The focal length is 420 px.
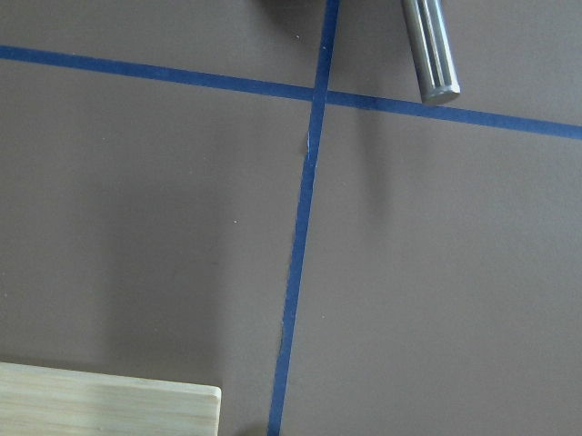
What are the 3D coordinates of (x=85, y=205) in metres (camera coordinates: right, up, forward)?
(-0.159, 0.008, 0.322)

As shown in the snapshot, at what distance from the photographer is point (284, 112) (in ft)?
1.060

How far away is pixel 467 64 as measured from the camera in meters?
0.326

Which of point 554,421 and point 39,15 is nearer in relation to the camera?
point 39,15

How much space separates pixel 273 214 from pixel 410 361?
16.1 centimetres

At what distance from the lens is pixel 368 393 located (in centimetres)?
33.7

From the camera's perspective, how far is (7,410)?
313 millimetres

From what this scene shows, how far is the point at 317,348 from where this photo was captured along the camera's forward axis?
0.334 meters

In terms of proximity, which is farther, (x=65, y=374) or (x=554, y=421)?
(x=554, y=421)

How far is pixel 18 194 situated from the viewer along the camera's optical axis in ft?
1.050

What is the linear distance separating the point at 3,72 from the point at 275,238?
0.241 meters

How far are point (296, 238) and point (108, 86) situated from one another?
0.183 meters

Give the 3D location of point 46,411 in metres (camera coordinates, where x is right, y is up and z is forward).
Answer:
(-0.184, -0.146, 0.315)

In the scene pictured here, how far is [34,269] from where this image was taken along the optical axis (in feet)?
1.061

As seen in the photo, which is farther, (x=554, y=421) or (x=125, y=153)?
(x=554, y=421)

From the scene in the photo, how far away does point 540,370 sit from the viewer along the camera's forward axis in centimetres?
34.1

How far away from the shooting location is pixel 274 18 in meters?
0.319

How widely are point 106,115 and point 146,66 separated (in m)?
0.048

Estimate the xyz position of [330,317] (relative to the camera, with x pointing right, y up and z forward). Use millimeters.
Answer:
(30, -80, 333)

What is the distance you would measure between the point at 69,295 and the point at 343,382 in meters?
0.225

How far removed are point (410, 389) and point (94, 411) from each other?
0.805 feet
